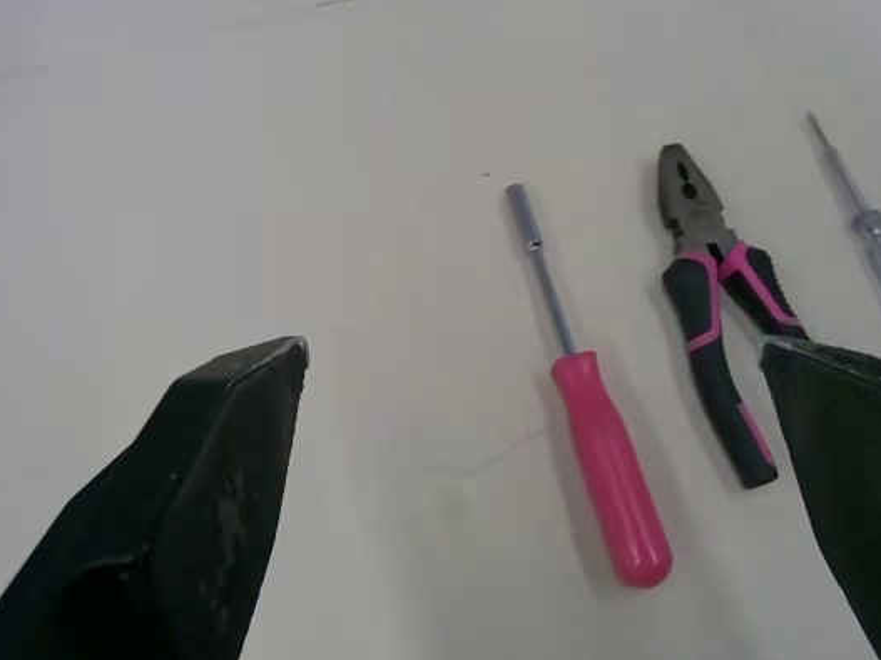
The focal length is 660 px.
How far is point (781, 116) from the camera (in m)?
0.33
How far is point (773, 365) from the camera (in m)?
0.10
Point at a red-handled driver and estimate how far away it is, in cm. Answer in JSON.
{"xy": [627, 513], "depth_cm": 22.8}
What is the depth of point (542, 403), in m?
0.26
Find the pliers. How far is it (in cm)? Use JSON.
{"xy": [707, 251], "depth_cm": 27.9}
